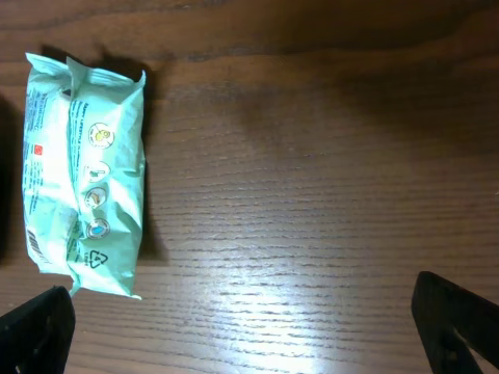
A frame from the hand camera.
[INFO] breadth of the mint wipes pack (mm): 65
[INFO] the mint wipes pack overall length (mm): 120
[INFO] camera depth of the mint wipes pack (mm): 167
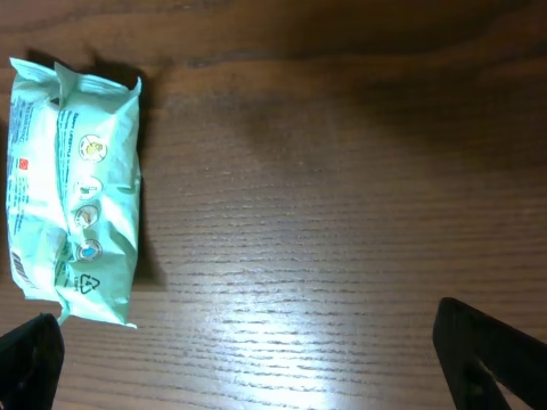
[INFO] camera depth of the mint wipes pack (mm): 167
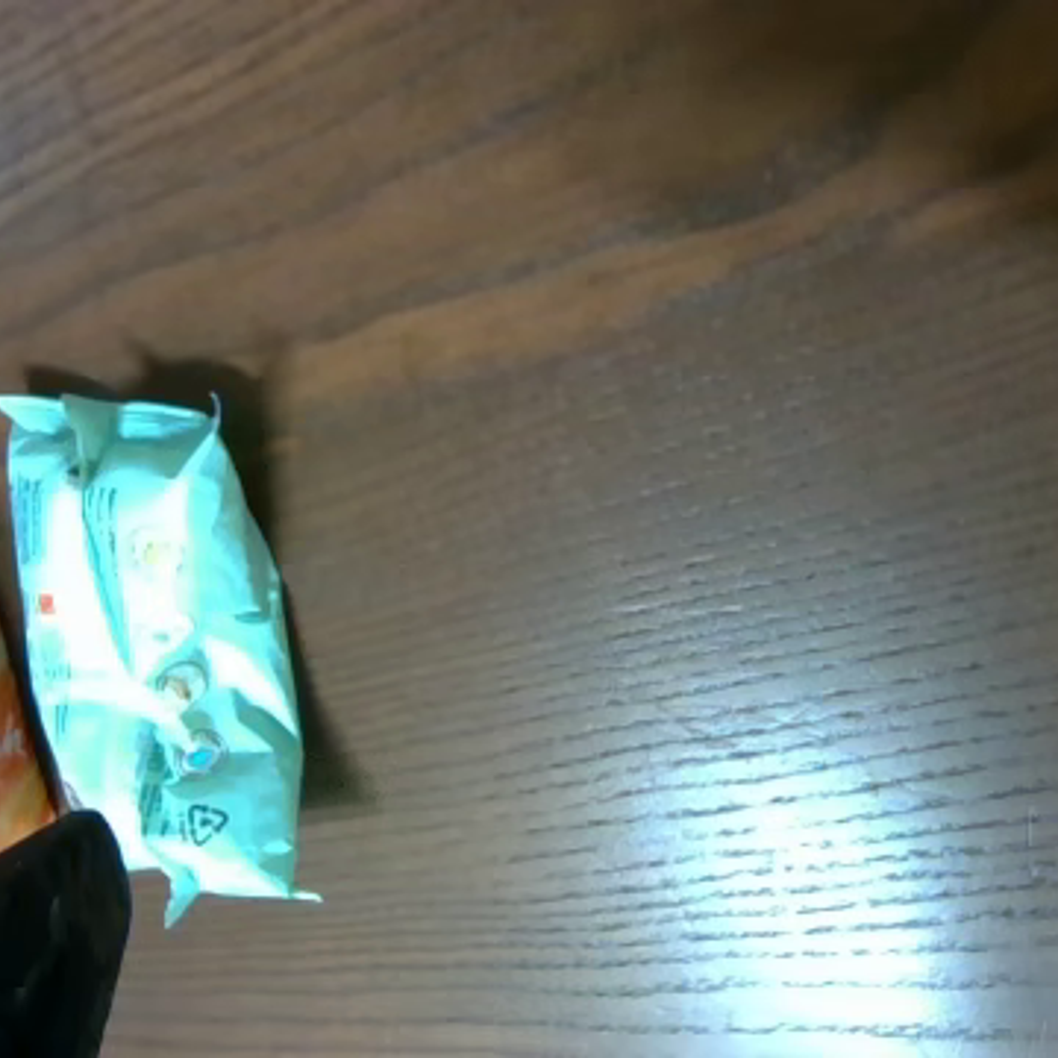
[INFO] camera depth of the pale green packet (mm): 212
